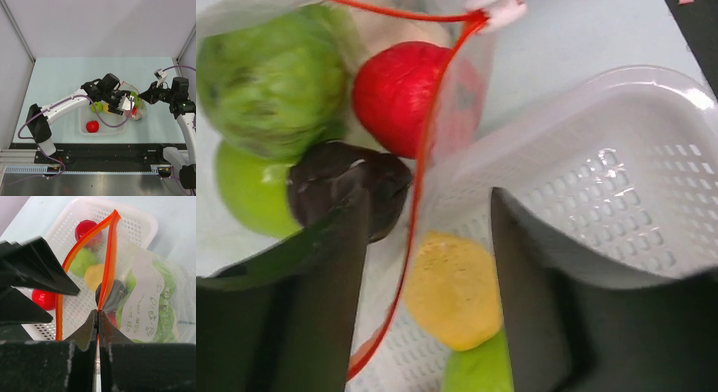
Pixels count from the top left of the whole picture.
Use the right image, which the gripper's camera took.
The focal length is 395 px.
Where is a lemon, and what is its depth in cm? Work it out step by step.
Position in the image: (451, 291)
Endpoints: (442, 342), (473, 240)
Size in the image = √((473 - 442)² + (342 - 240)²) = 107 px
Real size ≈ 7.0 cm
Depth = focal length · real size / size in the image = 395 · 7.0 / 107 = 25.8 cm
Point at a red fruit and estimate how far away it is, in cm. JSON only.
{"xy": [402, 93], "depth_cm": 18.3}
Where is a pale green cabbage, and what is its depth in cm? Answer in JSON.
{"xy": [271, 84], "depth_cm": 16.9}
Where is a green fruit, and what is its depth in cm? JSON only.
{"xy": [476, 367], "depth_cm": 26.1}
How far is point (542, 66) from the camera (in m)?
0.29
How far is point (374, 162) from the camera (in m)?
0.18
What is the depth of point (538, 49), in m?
0.29
